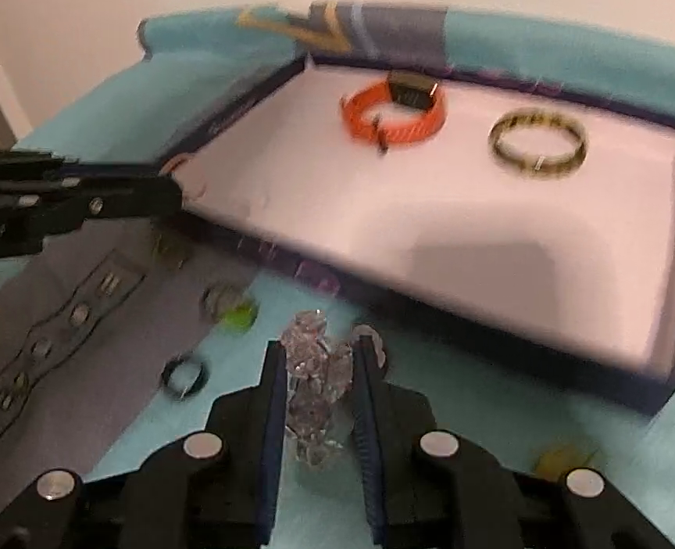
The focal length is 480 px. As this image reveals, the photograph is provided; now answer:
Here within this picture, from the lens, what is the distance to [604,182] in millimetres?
241

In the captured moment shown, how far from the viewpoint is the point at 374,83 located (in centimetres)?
32.0

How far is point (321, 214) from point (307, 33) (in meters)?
0.27

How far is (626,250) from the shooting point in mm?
208

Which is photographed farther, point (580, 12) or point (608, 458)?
point (580, 12)

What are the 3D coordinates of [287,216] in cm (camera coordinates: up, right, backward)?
(3.3, -2.9, -27.0)

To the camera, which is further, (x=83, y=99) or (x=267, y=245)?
(x=83, y=99)

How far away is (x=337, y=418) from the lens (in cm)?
12.7

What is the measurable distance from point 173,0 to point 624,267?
598mm

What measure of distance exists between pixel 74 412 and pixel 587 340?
237 mm

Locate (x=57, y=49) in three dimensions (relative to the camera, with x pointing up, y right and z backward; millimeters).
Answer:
(461, -585, -795)

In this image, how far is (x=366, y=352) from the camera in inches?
4.60

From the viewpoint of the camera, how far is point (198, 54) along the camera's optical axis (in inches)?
20.43

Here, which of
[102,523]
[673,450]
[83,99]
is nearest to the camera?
[102,523]

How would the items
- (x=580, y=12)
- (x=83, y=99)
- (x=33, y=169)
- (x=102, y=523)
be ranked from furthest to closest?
(x=83, y=99), (x=580, y=12), (x=33, y=169), (x=102, y=523)

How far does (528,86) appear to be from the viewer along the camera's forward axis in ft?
0.91

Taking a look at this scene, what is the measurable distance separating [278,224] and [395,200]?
0.220ft

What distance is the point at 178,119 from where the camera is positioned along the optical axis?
0.39m

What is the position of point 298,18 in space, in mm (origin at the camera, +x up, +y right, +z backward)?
(253, -37, -425)

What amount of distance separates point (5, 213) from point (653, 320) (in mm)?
259

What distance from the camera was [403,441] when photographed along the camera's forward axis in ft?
0.28

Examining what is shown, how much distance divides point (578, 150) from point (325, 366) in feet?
0.69

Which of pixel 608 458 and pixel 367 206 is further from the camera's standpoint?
pixel 367 206
